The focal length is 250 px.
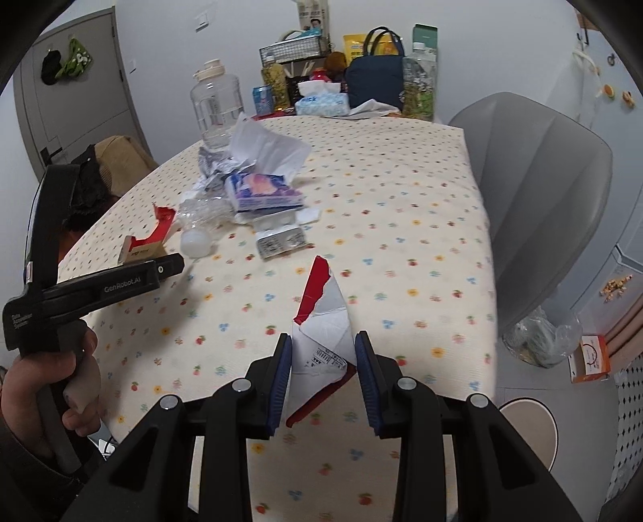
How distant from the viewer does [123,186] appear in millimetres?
515

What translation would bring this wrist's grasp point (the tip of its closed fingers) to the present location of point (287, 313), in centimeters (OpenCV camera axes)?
(-2.6, -0.9, 4.6)

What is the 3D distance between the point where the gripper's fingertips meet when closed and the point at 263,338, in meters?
0.054

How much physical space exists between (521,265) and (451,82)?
0.789 meters

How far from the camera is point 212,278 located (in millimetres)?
206

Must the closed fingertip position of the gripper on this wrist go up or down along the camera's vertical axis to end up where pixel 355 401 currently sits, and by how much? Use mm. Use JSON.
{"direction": "down", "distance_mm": 37}

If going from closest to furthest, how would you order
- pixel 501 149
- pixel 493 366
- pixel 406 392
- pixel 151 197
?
pixel 406 392 < pixel 493 366 < pixel 151 197 < pixel 501 149

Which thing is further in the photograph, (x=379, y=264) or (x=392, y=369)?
(x=379, y=264)

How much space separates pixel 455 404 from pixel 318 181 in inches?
11.40

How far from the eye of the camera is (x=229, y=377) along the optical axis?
0.145 m

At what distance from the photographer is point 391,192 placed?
0.271 metres

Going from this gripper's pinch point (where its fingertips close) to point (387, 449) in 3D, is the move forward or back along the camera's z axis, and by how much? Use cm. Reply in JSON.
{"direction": "back", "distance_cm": 2.2}

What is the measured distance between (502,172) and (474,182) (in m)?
0.287

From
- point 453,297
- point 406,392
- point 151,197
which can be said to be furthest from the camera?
point 151,197

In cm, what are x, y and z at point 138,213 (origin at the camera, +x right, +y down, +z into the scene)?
(-32.1, -11.0, 33.5)

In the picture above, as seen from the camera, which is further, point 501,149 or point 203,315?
point 501,149

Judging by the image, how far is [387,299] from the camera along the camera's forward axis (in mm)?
174

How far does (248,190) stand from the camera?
0.220m

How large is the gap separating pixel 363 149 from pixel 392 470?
0.420 meters

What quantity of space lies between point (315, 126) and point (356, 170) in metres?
0.285

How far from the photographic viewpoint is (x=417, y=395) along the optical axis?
0.069 m

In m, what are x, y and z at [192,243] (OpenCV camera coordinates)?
(-0.122, -0.030, 0.210)

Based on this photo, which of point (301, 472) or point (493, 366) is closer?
point (301, 472)

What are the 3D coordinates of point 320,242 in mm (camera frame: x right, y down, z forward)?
(-1, -30, 222)

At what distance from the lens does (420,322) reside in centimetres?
15.8

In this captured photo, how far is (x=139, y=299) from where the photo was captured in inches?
7.83

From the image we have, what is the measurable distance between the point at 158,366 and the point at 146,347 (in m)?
0.025
